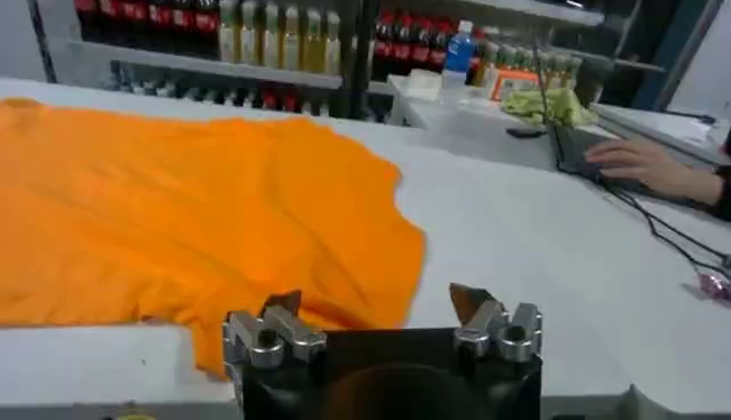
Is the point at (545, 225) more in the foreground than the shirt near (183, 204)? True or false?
False
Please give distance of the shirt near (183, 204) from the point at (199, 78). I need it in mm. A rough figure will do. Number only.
1330
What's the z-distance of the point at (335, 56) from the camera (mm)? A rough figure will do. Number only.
1362
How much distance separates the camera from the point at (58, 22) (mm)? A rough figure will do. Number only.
1171
